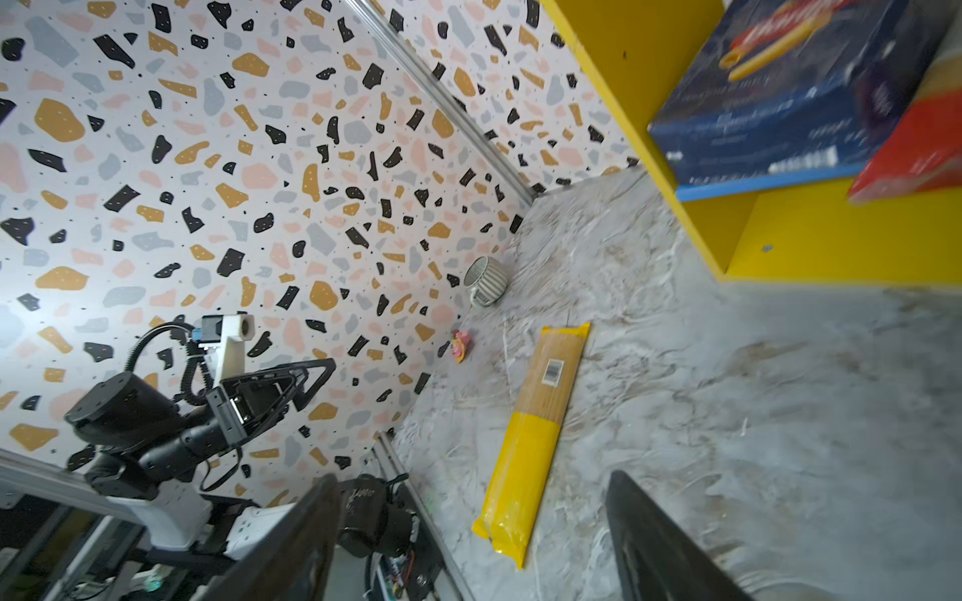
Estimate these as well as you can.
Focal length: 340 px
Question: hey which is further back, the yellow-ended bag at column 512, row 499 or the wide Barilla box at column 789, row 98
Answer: The yellow-ended bag.

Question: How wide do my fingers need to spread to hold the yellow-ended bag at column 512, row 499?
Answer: About 7.1 cm.

